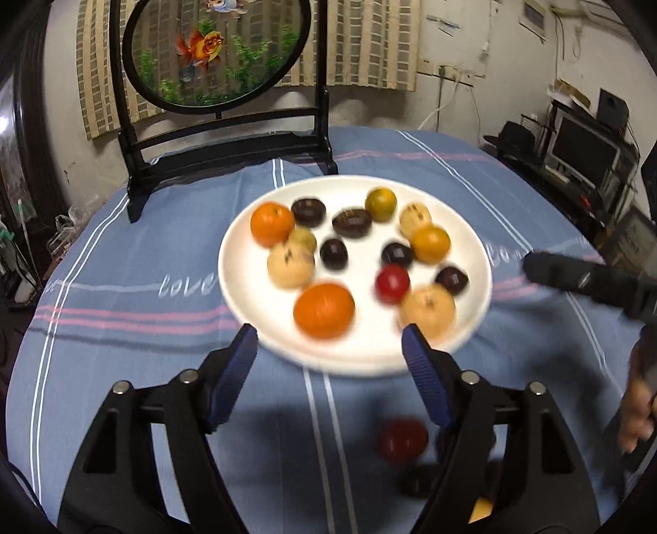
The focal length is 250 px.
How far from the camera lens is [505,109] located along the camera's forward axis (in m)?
0.94

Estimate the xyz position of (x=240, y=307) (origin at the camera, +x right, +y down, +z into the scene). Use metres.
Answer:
(-0.064, 0.034, 0.172)

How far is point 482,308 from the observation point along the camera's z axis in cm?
16.6

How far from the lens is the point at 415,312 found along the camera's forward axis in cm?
16.5

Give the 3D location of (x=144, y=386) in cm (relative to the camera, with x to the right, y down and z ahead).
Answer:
(-14.2, 9.7, 13.9)

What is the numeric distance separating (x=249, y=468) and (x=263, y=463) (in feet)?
0.03

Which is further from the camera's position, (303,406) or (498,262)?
(498,262)

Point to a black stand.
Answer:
(214, 54)

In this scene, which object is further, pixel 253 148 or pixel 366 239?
pixel 253 148

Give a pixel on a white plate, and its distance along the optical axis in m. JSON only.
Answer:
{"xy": [472, 242], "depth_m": 0.229}

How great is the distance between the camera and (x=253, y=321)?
16.7cm

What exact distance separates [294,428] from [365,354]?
73mm

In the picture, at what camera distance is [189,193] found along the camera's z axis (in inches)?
13.89

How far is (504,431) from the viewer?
12.0 centimetres

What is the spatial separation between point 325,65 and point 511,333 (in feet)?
1.42

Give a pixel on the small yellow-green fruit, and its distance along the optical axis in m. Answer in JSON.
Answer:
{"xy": [303, 239], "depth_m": 0.231}

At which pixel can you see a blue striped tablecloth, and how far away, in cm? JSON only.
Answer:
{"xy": [123, 329], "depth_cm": 17.1}

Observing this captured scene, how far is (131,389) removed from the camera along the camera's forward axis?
0.194ft

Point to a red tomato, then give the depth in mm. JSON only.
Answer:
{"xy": [403, 440], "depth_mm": 114}

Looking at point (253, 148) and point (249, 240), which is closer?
point (249, 240)

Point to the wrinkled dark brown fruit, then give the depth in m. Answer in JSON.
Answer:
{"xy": [352, 222], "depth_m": 0.257}

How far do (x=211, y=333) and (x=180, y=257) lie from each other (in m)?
0.11

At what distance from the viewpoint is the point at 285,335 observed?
0.18 m
